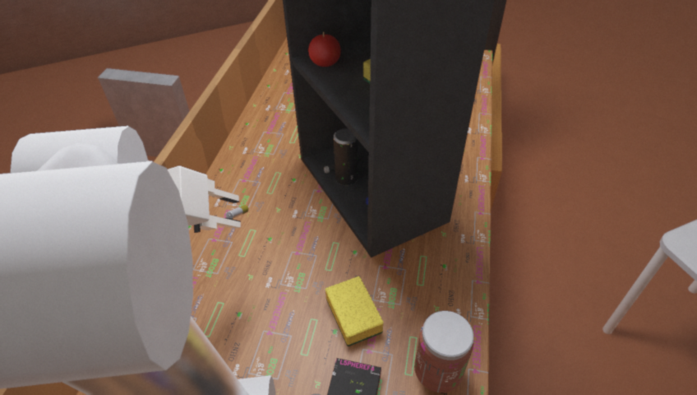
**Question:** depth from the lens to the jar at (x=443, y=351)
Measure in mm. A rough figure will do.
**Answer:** 749

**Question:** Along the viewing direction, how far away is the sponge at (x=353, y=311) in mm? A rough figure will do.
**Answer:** 908

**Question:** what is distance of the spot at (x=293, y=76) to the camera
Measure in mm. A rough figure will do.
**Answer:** 1069

